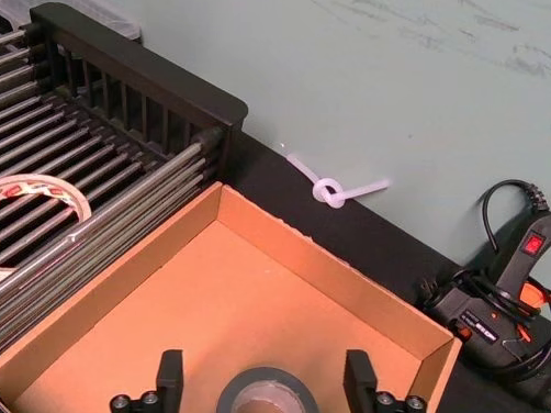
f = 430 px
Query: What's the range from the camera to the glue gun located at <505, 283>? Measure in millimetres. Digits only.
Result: 290
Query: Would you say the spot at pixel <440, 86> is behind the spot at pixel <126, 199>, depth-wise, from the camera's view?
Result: yes
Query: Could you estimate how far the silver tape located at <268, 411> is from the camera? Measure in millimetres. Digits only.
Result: 256
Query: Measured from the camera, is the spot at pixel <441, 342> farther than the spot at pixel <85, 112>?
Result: no
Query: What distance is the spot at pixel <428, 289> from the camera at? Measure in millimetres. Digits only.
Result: 326
